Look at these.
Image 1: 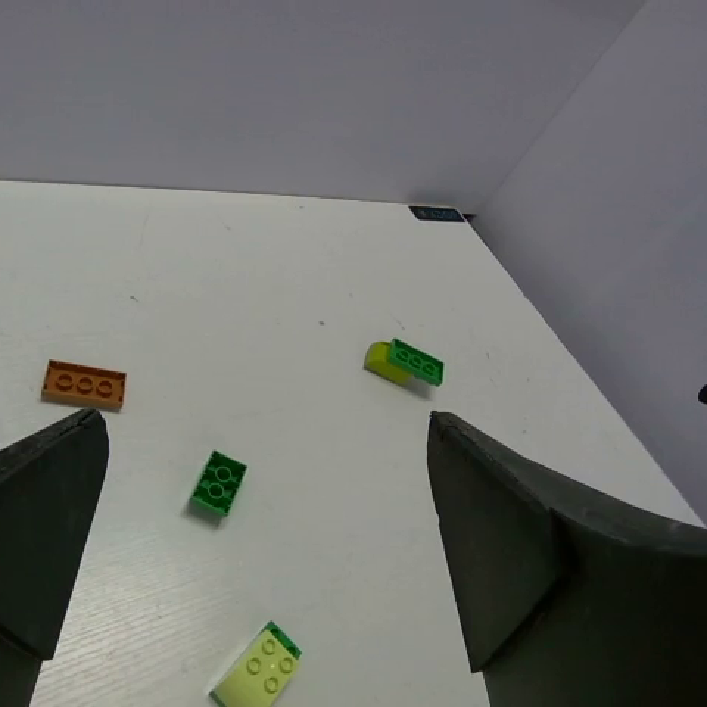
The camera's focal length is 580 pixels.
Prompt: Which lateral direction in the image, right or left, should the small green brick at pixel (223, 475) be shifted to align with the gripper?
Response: right

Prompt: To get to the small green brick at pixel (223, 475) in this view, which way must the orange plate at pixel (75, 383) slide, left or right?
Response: right

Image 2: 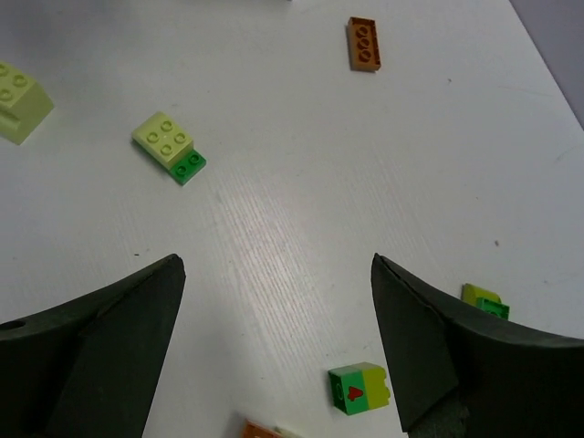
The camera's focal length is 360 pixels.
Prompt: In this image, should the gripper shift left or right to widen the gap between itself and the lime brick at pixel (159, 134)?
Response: right

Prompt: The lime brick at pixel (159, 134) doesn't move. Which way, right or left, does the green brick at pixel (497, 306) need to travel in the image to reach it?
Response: left

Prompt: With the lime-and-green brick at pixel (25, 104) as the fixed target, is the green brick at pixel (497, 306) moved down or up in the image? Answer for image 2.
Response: up

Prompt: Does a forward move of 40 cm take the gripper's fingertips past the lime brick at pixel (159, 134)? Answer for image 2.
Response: Yes.

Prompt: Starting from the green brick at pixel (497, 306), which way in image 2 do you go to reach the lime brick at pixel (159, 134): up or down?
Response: up

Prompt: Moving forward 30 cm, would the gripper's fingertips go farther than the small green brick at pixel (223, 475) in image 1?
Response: Yes.

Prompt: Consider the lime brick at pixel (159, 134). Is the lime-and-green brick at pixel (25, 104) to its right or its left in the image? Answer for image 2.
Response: left

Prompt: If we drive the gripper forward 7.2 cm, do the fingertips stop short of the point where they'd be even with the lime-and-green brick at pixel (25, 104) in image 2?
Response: Yes.

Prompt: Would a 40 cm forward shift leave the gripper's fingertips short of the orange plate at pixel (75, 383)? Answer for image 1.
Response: No.

